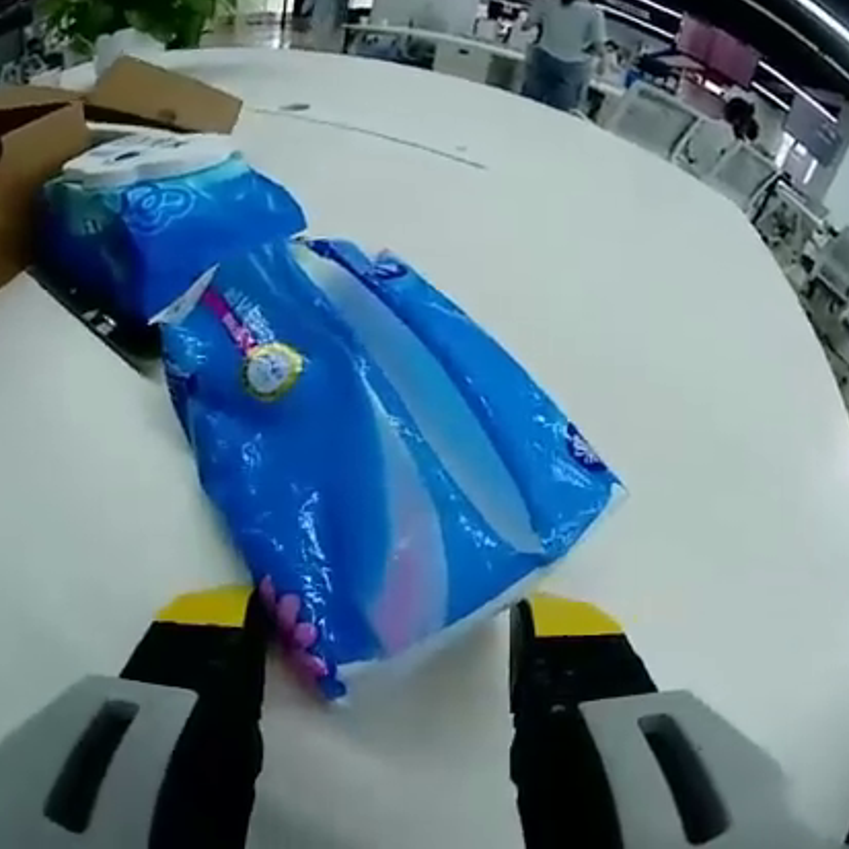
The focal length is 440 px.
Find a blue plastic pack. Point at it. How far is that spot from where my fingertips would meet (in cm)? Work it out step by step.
Where the fingertips would meet: at (426, 568), depth ≈ 12.8 cm
Blue plastic pack: at (395, 477), depth ≈ 9.1 cm
Forward = object depth − fingertip depth = 9.1 − 12.8 = -3.7 cm
Right of the fingertips ≈ -1.0 cm
Down from the fingertips ≈ -3.7 cm
Straight-line distance = √(forward² + right² + down²) = √((-3.7)² + (-1.0)² + (-3.7)²) = 5.3 cm
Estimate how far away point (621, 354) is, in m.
0.218
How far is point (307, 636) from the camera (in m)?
0.084
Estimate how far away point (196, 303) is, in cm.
13.1
